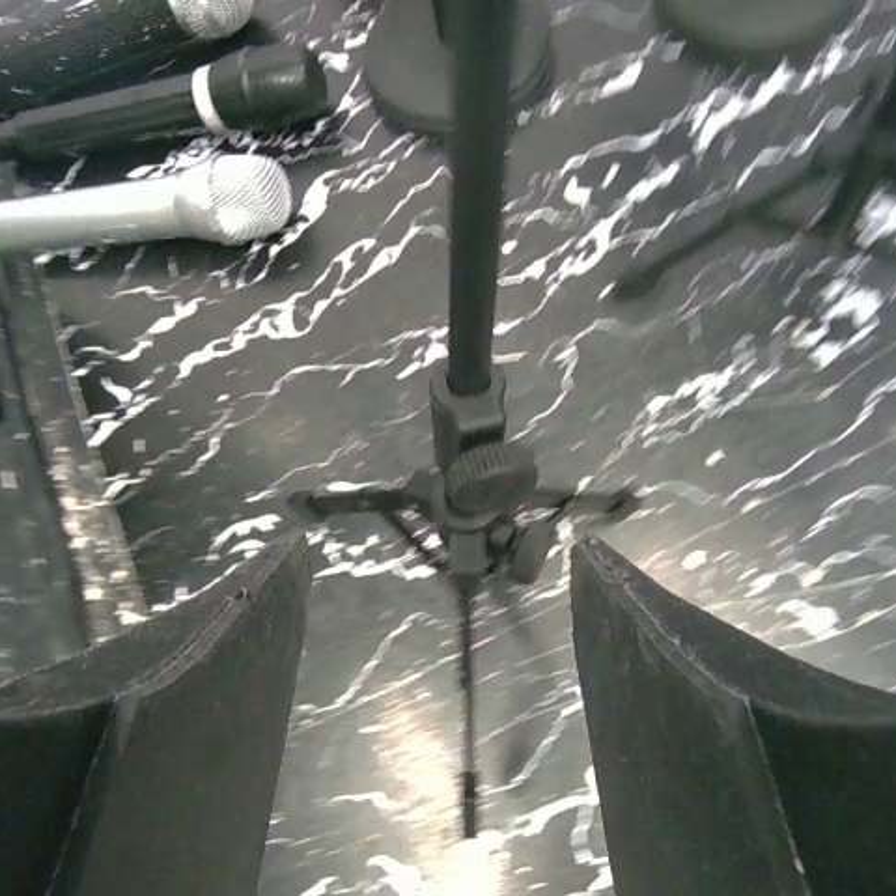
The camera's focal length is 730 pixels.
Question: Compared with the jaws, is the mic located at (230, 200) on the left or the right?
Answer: Left.

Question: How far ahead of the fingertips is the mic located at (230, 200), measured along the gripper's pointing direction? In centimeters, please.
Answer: Approx. 28cm.

